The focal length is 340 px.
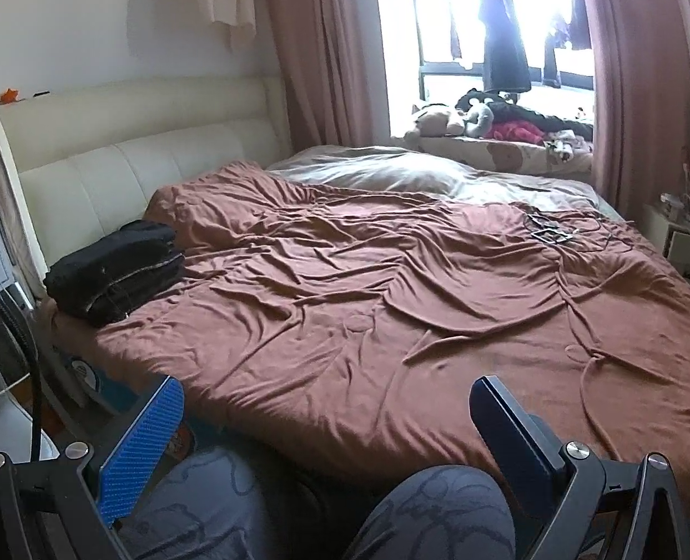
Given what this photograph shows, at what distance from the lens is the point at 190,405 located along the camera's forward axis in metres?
0.43

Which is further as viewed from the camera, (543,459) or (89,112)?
(89,112)

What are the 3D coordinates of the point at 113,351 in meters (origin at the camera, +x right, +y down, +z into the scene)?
(-0.408, 0.126, 0.524)

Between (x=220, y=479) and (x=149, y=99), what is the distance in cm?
141.5

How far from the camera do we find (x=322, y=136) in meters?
1.94

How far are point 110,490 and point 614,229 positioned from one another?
108.3 centimetres

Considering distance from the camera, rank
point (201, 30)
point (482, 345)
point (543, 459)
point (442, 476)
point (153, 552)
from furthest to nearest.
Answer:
point (201, 30), point (482, 345), point (442, 476), point (153, 552), point (543, 459)

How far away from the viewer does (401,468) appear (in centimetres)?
32.4

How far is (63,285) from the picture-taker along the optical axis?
503 millimetres

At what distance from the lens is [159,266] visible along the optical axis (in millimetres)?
695

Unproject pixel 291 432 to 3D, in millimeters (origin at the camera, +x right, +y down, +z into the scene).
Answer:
(-58, 169, 368)

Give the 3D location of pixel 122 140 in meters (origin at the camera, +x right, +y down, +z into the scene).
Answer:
(-0.826, -0.532, 1.071)

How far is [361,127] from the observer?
187.9 cm

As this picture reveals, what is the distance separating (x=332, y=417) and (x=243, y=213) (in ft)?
2.77

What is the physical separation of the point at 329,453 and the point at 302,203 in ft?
3.44

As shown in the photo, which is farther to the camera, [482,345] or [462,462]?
[482,345]

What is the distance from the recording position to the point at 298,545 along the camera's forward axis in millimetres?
289

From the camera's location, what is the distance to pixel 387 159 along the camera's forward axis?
158.5 cm

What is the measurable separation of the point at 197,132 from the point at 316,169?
562 millimetres

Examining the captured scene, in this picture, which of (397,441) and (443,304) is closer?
(397,441)

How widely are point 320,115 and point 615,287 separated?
1.75 meters

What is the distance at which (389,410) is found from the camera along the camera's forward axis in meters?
0.38

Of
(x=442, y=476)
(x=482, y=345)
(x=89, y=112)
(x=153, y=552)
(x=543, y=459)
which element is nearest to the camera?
(x=543, y=459)
